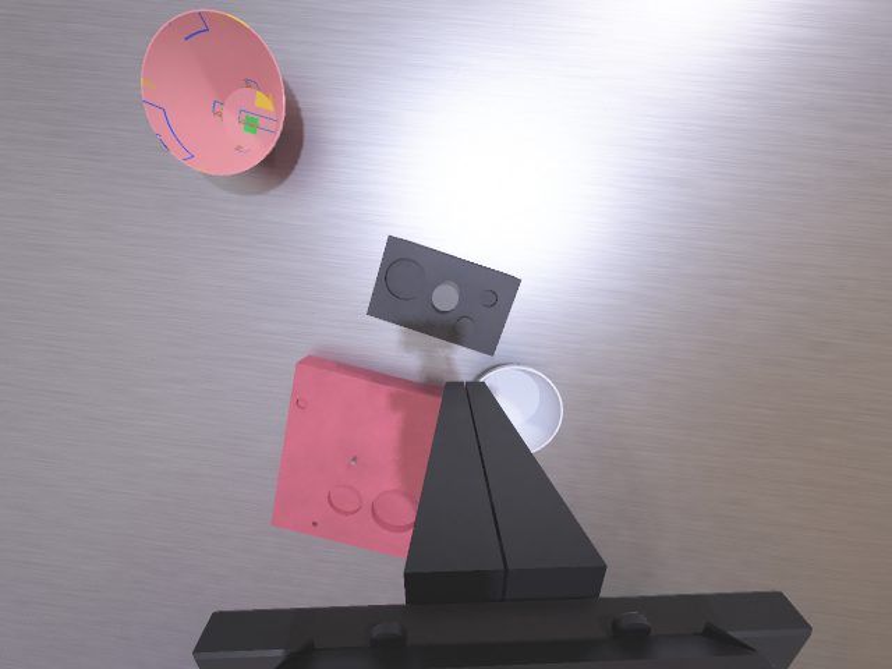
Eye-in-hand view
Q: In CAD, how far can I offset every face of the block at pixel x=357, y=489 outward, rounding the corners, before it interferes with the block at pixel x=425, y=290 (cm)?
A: 6.6 cm.
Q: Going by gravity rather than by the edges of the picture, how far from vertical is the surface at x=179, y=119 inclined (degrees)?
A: 33 degrees.
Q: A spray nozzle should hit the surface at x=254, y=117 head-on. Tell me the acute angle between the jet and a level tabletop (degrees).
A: 90 degrees.
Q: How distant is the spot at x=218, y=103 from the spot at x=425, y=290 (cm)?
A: 25.3 cm.
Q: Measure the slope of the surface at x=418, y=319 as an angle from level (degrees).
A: 0 degrees.
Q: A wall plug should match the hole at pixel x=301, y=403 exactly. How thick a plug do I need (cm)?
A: 1.1 cm.
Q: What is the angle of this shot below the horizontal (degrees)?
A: 77 degrees.
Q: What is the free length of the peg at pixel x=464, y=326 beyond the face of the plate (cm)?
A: 0.9 cm.
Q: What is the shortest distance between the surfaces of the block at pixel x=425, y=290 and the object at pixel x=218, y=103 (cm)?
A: 11.5 cm.
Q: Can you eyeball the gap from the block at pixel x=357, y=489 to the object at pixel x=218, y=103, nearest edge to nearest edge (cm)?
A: 16.6 cm.
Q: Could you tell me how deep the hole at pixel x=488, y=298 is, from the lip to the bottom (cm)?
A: 0.7 cm.
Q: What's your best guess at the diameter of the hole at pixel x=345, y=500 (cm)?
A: 3.7 cm.
